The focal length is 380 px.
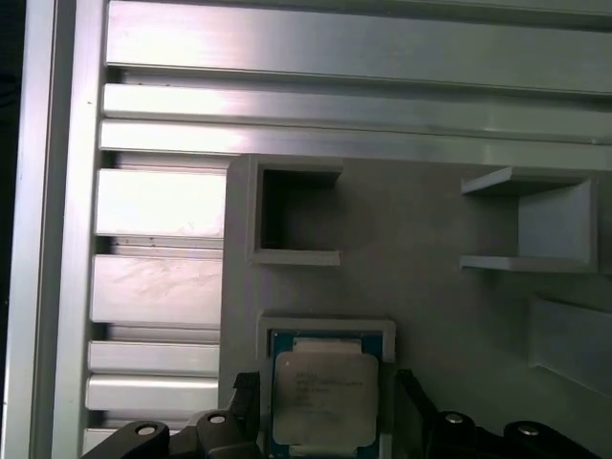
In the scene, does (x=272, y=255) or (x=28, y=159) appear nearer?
(x=272, y=255)

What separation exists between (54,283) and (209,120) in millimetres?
105

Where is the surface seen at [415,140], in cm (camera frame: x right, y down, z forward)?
(5.3, -4.5, 18.2)

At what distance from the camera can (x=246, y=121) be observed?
0.179 metres

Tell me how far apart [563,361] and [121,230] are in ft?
0.657

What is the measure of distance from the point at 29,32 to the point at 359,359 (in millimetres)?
210

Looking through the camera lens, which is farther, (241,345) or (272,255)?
(241,345)

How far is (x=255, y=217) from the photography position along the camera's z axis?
13.2cm

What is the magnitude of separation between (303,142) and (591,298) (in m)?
0.154

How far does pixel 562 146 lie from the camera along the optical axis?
184 mm

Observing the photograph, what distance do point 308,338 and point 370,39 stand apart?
0.465 ft

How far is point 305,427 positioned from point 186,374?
60mm

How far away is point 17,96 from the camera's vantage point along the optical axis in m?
0.184

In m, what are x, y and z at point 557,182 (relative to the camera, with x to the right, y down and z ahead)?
(0.094, -0.019, 0.140)

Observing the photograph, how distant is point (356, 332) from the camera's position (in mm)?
160

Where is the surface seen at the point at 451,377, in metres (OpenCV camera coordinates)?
(0.068, 0.066, 0.173)

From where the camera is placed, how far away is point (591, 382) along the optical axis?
141 millimetres

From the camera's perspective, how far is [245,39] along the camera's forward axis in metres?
0.179

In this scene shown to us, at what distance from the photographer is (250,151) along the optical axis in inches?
7.03

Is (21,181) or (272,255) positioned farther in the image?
(21,181)

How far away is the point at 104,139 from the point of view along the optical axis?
0.176m
